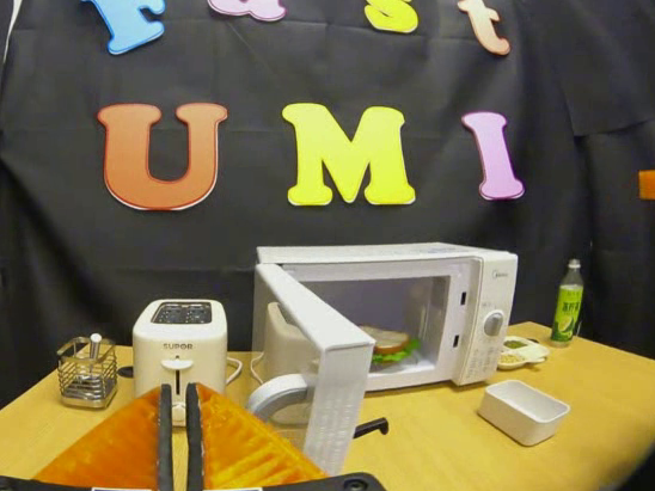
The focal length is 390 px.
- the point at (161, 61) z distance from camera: 30.9 in
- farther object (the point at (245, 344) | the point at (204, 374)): the point at (245, 344)
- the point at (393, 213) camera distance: 38.5 in
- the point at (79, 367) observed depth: 16.0 in
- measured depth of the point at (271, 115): 34.9 in
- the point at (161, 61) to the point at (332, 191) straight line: 22.4 in
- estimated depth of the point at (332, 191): 37.0 in
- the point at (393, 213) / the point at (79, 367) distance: 31.6 in
